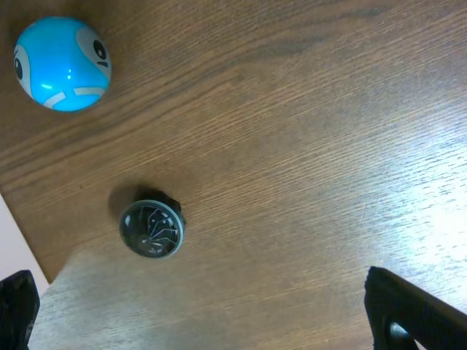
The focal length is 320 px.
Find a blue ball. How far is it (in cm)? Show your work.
Pixel: (61, 55)
Edge pixels: (14, 64), (111, 64)
Apparent span = 111 - 14 = 97 px
Actual span ≈ 5.9 cm
Distance = focal length × actual span / apparent span = 320 × 5.9 / 97 = 19.5 cm
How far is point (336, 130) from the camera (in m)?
0.233
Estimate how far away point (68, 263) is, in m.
0.308
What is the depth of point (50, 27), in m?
0.193
